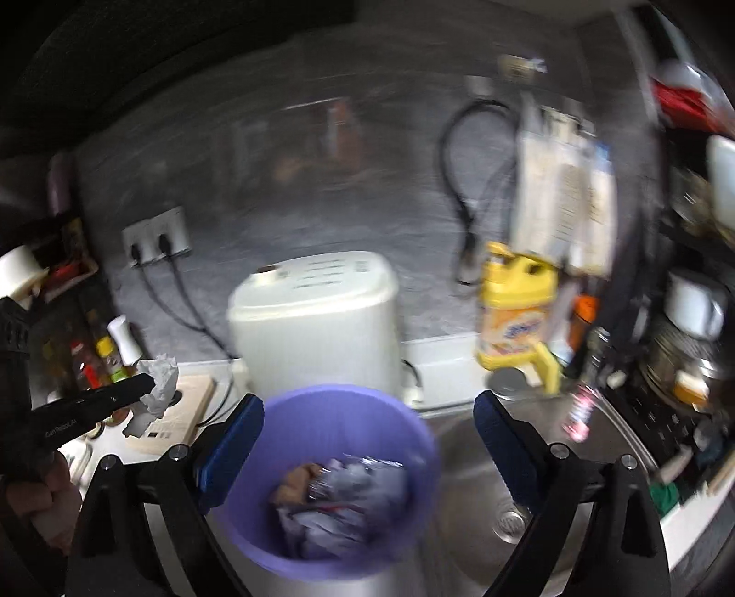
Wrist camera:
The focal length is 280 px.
Roughly how far is the spot at pixel (x=550, y=232) from the spot at pixel (x=475, y=195) in the actual scene? [cm]
=> 15
How distant is the spot at pixel (x=305, y=374) from the spot at pixel (x=486, y=171)? [cm]
=> 43
Work out whether the spot at pixel (x=475, y=195) or the spot at pixel (x=305, y=374) is the more distant one.
=> spot at pixel (x=475, y=195)
Could you work out the distance between the spot at pixel (x=278, y=283) and the spot at pixel (x=419, y=486)? [cm]
=> 27
what is distance of the spot at pixel (x=498, y=191) to the camera
[cm]
=> 43
Tell me the distance from the viewpoint to the spot at pixel (x=486, y=171). [cm]
=> 42
